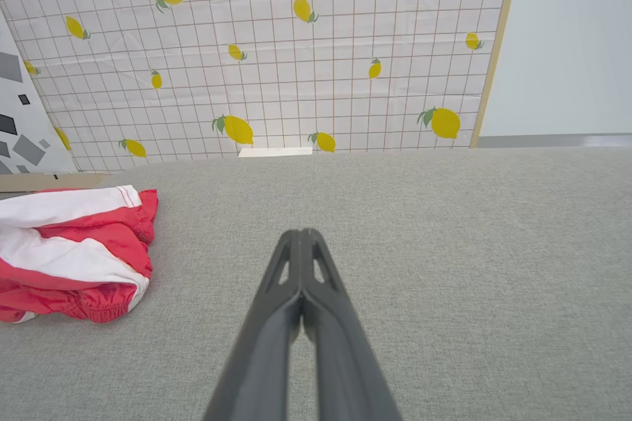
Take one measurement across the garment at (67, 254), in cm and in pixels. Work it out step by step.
Physical size ≈ 10.9 cm
Endpoints: (63, 190), (72, 316)
Apparent size = √((72 - 63)² + (316 - 190)²) = 126 px
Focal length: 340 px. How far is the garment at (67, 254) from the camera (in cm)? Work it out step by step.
Distance from the camera = focal length × physical size / apparent size = 340 × 10.9 / 126 = 29.4 cm
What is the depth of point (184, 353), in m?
0.25
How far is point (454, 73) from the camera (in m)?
0.85
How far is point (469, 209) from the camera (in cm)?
34.6
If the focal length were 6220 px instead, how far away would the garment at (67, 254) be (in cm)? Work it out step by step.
Distance from the camera = focal length × physical size / apparent size = 6220 × 10.9 / 126 = 538.1 cm
